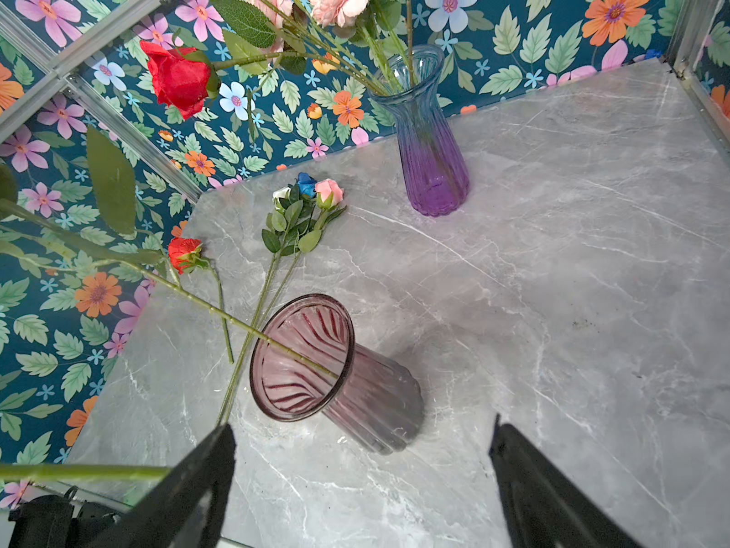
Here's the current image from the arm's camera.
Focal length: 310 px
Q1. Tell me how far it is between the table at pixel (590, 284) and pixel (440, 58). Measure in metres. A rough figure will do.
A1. 0.32 meters

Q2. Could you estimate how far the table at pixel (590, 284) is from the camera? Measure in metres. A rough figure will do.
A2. 0.38 meters

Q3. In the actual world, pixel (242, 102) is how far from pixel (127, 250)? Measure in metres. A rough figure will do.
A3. 0.49 meters

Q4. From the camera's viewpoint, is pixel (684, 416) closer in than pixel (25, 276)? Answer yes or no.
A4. yes

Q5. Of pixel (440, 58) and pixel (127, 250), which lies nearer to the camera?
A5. pixel (440, 58)

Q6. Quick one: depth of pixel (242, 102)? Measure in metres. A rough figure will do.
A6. 0.72 meters

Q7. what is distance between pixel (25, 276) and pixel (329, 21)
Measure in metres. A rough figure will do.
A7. 0.80 meters

